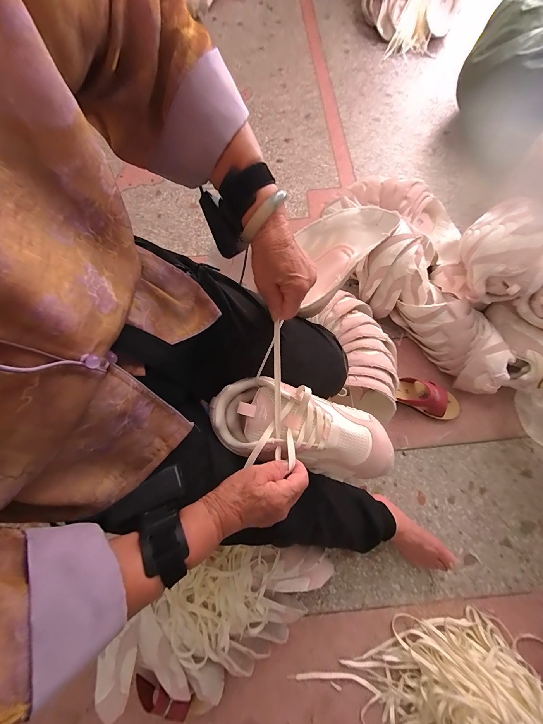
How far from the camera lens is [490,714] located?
47.2 cm

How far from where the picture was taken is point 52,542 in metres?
0.220

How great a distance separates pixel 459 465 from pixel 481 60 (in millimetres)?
1247

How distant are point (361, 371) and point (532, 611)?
64.6cm

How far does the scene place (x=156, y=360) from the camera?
0.283m

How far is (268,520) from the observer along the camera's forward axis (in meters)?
0.291

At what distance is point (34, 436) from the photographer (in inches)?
7.35

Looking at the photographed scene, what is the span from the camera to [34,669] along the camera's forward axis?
6.81 inches

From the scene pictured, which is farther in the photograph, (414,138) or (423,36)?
(423,36)

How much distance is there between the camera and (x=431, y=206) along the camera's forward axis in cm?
80.9

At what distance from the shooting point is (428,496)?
2.186 ft

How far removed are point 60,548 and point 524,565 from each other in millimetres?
894

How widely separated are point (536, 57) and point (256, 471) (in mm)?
1313

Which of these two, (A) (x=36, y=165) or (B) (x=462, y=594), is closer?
(A) (x=36, y=165)

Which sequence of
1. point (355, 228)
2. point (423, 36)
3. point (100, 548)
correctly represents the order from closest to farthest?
point (100, 548) → point (355, 228) → point (423, 36)

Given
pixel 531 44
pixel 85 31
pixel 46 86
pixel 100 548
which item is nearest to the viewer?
pixel 46 86

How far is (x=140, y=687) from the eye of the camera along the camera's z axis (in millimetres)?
551

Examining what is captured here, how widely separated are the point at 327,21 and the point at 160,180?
1.126 meters

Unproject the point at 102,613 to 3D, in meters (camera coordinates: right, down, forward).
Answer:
(-0.123, 0.183, 0.198)

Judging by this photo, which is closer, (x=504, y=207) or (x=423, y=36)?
(x=504, y=207)

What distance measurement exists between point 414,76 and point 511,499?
1596 mm

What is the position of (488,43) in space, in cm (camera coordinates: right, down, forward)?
(67.0, -98.1, 83.9)

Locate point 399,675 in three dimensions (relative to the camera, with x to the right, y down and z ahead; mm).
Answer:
(264, 645, 561)
